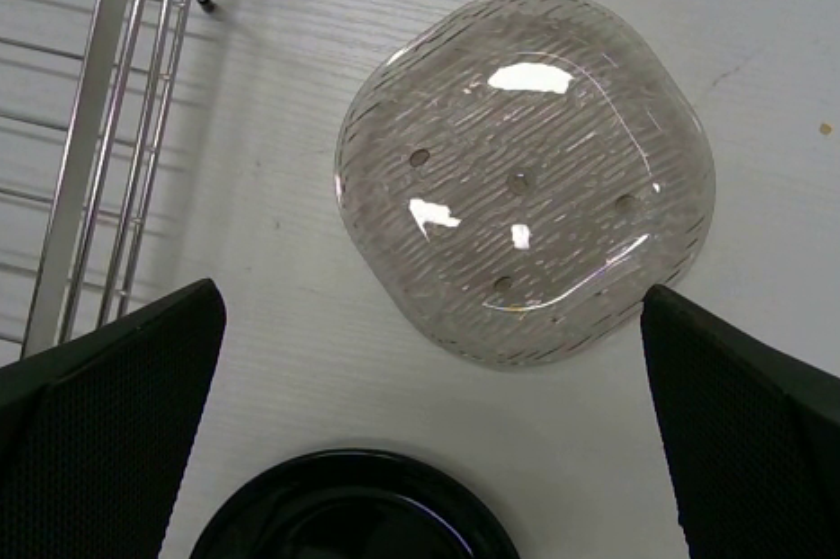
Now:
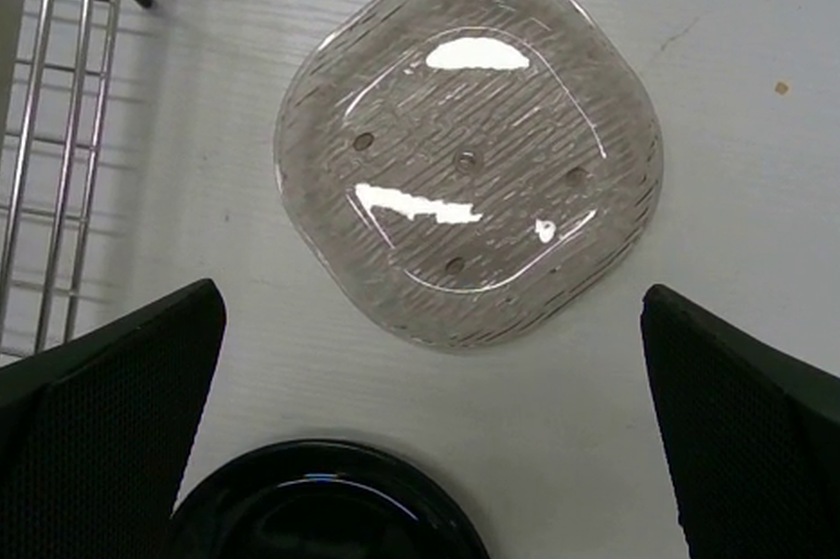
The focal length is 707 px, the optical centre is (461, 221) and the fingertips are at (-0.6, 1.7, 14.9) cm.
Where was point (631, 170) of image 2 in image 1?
[680, 200]
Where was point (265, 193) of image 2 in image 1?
[317, 202]
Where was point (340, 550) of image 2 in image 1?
out of view
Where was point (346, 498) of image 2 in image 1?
[383, 508]
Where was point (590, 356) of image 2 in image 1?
[634, 379]
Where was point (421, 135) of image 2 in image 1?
[476, 155]
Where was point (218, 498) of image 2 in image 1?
[265, 502]
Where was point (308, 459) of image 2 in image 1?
[347, 468]
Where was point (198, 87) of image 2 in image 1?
[254, 93]
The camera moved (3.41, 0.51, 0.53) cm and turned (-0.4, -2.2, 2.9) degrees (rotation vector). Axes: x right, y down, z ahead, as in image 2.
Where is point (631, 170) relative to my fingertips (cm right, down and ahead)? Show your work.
In image 1: (680, 200)
Lens distortion: small
Corrected for the turn = (680, 200) rotated by (0.4, 2.2, -2.9) degrees = (709, 183)
Disparity in x = 709 - 631 = 78 px
Pixels from centre = 709 - 461 = 248 px
Depth = (focal length × move right - pixels from centre × move ahead) / disparity = (707 × 3.41 - 248 × 0.53) / 78 = (2410.87 - 131.44) / 78 = 2279.43 / 78 = 29.2 cm
Right of the camera = (x - centre x) × depth / focal length = (631 - 461) × 29.2 / 707 = 7.0 cm
Down from the camera = (y - centre y) × depth / focal length = (170 - 221) × 29.2 / 707 = -2.1 cm
Offset = (right, down, depth) - fingertips = (7.0, -2.1, 29.2) - (-0.6, 1.7, 14.9) = (7.6, -3.8, 14.3) cm
Between the fingers? no
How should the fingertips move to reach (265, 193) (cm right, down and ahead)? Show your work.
In image 1: (317, 202)
Lens distortion: small
Corrected for the turn = (317, 202) rotated by (0.4, 2.2, -2.9) degrees = (344, 204)
Disparity in x = 344 - 265 = 79 px
Pixels from centre = 344 - 461 = -117 px
Depth = (focal length × move right - pixels from centre × move ahead) / disparity = (707 × 3.41 - (-117) × 0.53) / 79 = (2410.87 - (-62.01)) / 79 = 2472.88 / 79 = 31.3 cm
Right of the camera = (x - centre x) × depth / focal length = (265 - 461) × 31.3 / 707 = -8.7 cm
Down from the camera = (y - centre y) × depth / focal length = (193 - 221) × 31.3 / 707 = -1.2 cm
Offset = (right, down, depth) - fingertips = (-8.7, -1.2, 31.3) - (-0.6, 1.7, 14.9) = (-8.1, -2.9, 16.4) cm
Between the fingers? no
